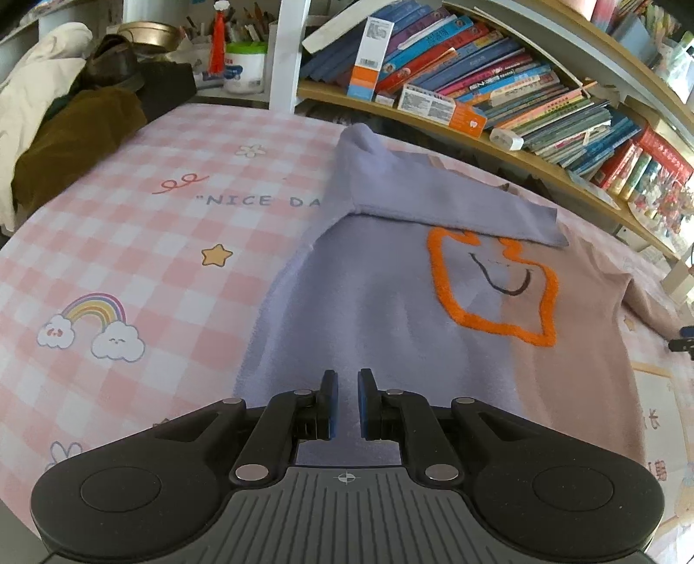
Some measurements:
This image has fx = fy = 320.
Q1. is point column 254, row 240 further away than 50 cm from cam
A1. No.

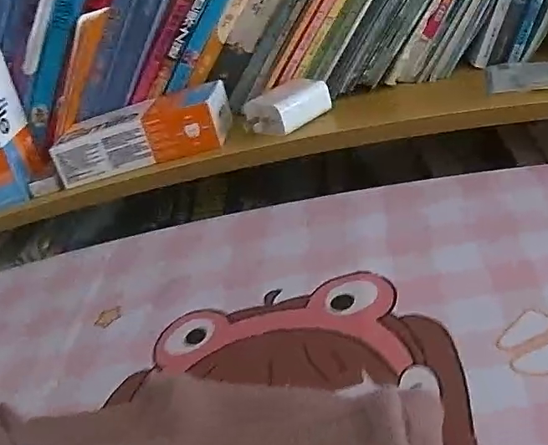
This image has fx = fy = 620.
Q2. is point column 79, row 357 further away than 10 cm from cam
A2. Yes.

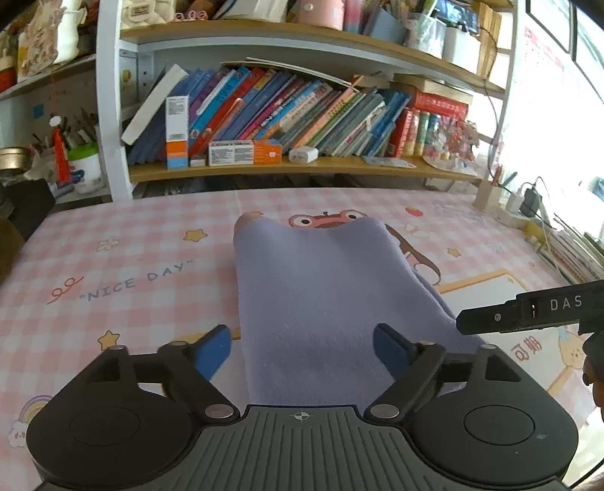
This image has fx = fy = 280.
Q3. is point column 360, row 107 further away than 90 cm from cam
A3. No.

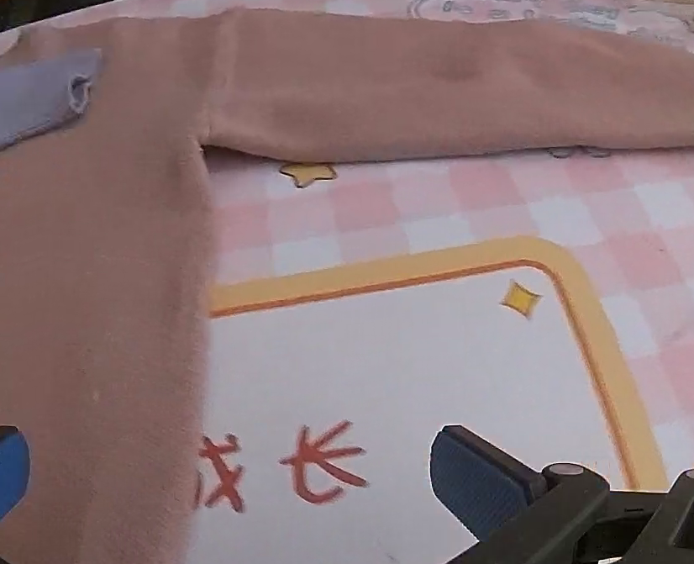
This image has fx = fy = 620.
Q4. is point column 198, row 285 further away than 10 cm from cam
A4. Yes.

